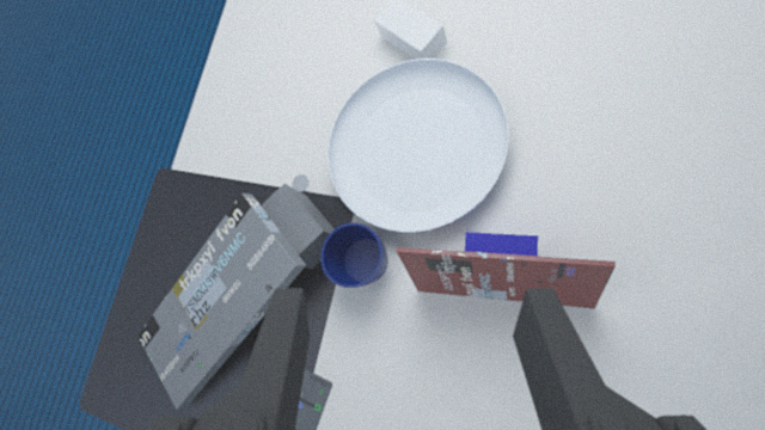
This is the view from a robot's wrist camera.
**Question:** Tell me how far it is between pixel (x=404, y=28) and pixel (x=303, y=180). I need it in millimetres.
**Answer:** 197

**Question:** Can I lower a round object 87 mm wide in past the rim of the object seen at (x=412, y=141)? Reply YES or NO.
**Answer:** YES.

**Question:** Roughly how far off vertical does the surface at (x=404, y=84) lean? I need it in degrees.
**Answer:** 68

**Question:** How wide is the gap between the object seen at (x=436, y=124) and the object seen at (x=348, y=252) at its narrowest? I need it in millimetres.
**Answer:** 8

